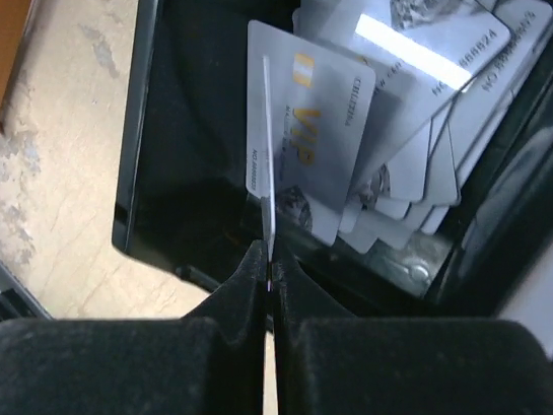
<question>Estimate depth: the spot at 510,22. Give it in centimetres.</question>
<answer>Around 12.5 cm.</answer>
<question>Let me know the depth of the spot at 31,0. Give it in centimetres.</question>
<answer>The spot at 31,0 sits about 25.1 cm away.</answer>
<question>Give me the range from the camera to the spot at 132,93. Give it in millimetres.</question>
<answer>Maybe 122 mm.</answer>
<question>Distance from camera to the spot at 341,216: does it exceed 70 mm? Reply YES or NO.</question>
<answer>YES</answer>
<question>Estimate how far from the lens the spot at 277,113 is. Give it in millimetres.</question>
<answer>I'd estimate 159 mm.</answer>
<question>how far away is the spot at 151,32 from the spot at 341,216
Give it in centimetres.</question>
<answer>~9.9 cm</answer>
